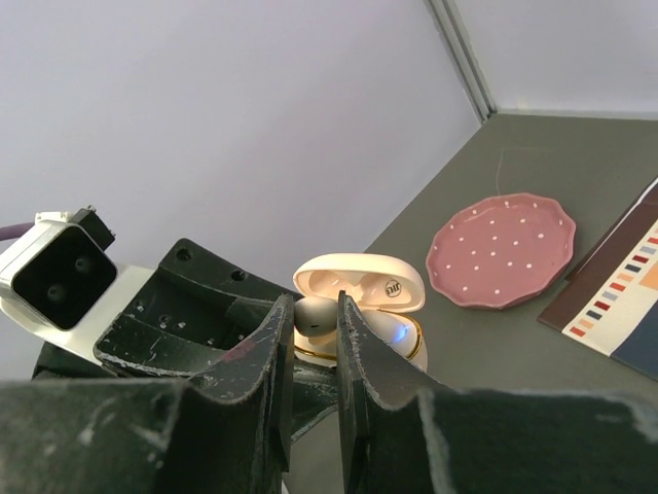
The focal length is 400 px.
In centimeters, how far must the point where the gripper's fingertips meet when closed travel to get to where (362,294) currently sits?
1.8

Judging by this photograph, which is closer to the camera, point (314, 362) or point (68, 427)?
point (68, 427)

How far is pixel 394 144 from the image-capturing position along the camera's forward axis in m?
0.763

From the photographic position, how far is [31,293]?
17.8 cm

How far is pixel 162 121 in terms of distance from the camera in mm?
577

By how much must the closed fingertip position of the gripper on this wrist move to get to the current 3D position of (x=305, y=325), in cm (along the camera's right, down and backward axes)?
(-0.4, 0.6, 0.8)

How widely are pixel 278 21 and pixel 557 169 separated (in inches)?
18.77

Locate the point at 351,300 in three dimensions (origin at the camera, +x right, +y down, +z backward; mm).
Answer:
(8, 17, -138)

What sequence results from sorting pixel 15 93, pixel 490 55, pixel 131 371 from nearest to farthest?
pixel 131 371 → pixel 15 93 → pixel 490 55

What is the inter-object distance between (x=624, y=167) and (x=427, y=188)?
307 millimetres

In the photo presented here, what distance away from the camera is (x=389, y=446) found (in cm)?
4.9

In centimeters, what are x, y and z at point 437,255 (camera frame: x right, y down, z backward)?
(16.3, 0.8, -60.5)

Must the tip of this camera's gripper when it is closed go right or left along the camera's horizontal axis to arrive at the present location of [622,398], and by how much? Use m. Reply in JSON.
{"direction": "right", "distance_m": 0.030}

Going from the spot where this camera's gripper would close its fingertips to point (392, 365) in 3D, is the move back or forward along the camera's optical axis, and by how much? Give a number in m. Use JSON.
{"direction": "back", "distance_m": 0.064}

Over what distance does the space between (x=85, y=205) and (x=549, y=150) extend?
705 mm

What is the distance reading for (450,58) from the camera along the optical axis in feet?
2.495

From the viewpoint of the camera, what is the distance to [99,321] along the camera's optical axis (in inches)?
7.88

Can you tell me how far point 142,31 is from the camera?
53.3 centimetres

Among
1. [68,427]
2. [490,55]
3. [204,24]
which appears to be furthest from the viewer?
[490,55]

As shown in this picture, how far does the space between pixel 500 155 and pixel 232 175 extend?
457mm

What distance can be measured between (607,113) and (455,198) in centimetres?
26.1

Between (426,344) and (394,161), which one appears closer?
(426,344)

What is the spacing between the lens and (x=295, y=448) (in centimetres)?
54.8

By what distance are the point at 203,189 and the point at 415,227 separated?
14.14 inches

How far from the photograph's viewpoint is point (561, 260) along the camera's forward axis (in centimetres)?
48.2

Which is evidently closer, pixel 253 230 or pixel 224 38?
pixel 224 38

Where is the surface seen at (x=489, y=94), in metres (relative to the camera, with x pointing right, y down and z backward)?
(0.323, -0.312, -0.801)
